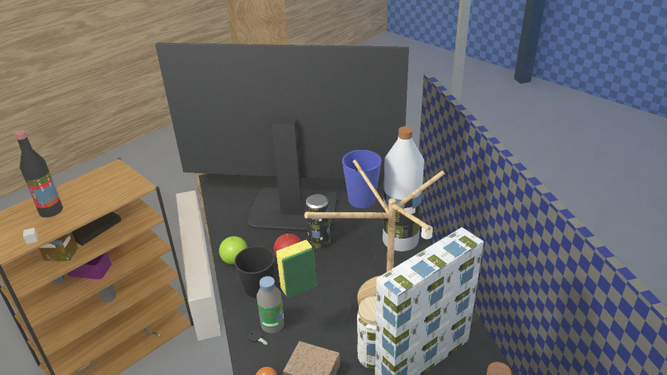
> The monitor at (x=283, y=114) and the sponge at (x=296, y=268): which is further from the camera?
A: the monitor
B: the sponge
A
> Say the depth of the spot at pixel (x=466, y=269).
A: 1.04 metres
B: 3.97 metres
C: 2.03 metres
D: 0.53 metres
A
> Measure the straight-line distance from the monitor at (x=283, y=114) to the can at (x=318, y=224).
A: 0.27 metres
B: 0.14 metres
C: 0.53 metres
A
> Which is further off, the spot at pixel (x=136, y=197) or the spot at pixel (x=268, y=219)?
A: the spot at pixel (x=268, y=219)
B: the spot at pixel (x=136, y=197)
B
> What's the depth to the can at (x=318, y=224)?
A: 1.38 metres
B: 2.10 metres
C: 0.59 metres
D: 0.90 metres
A
> The cup at (x=252, y=264) is how far from the camera?
A: 13.57 metres
B: 1.33 metres
C: 6.25 metres
D: 2.88 metres
B
> Please report the distance between the lens and the spot at pixel (x=275, y=250).
A: 0.64 metres
B: 1.37 metres
C: 2.92 metres
D: 6.26 metres
B
